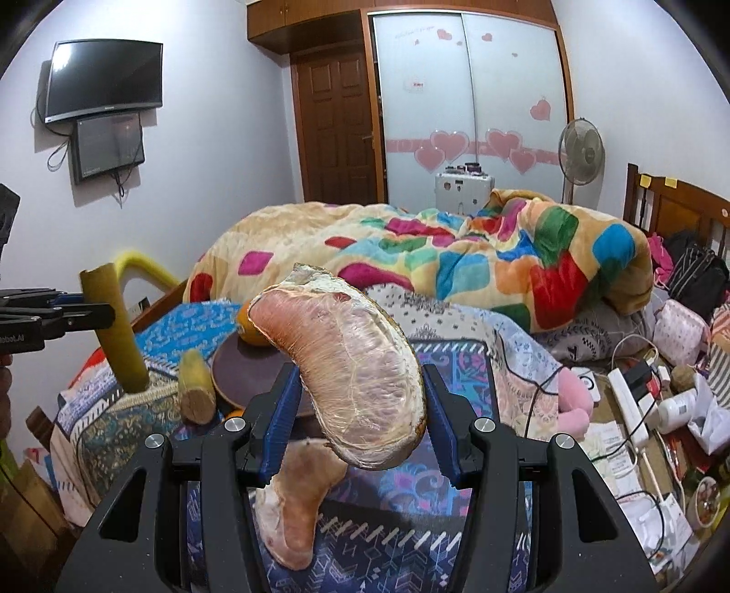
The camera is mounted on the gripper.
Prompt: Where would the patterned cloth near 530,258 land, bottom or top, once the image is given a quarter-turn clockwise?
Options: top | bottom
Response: bottom

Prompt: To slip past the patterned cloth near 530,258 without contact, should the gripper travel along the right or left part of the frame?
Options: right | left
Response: left

